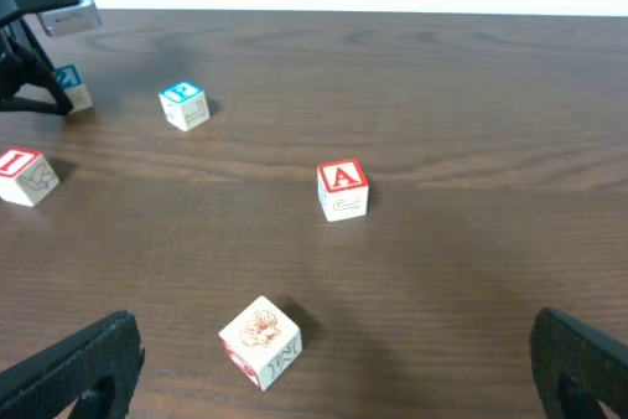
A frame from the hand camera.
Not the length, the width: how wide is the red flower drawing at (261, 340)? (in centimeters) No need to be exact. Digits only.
2
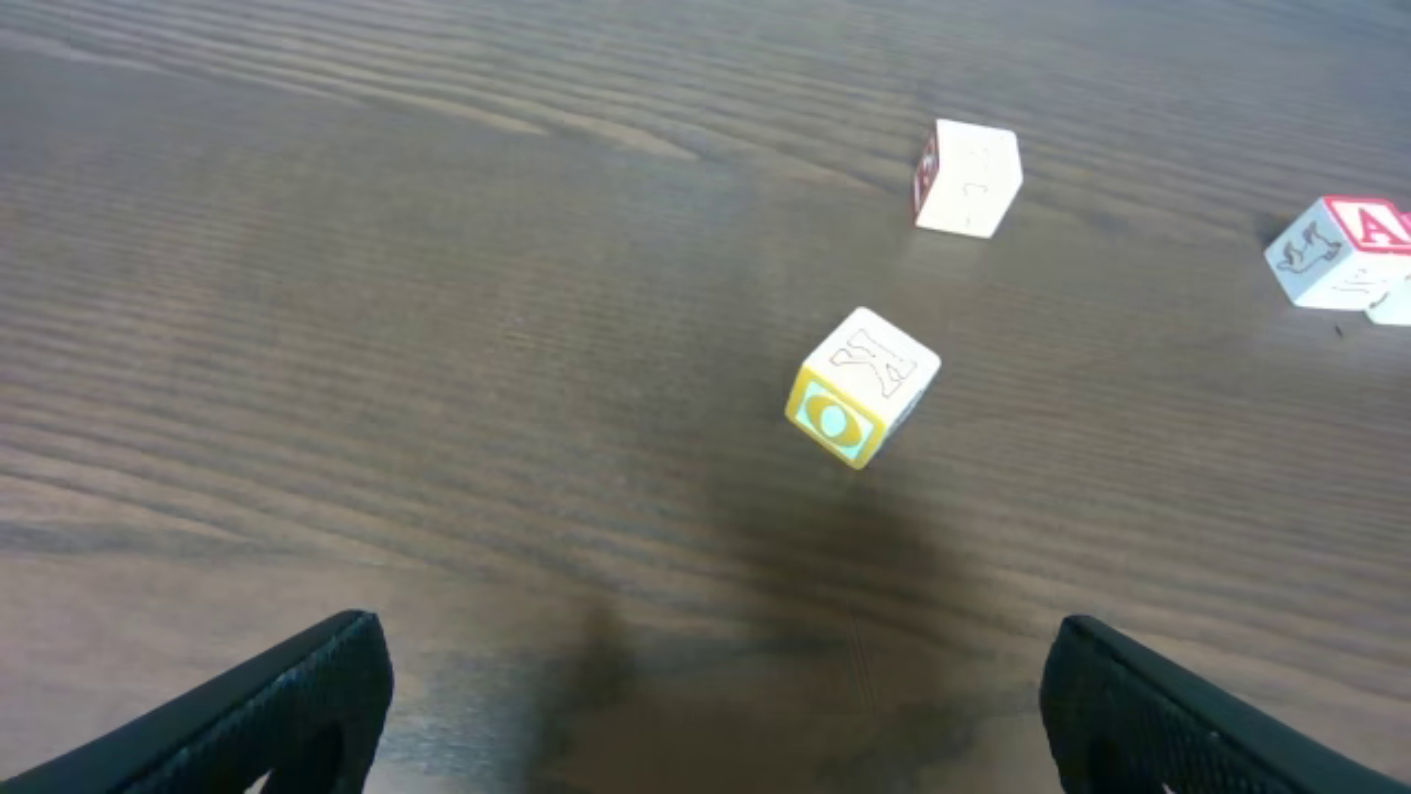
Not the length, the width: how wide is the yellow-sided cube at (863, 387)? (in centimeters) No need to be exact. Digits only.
3
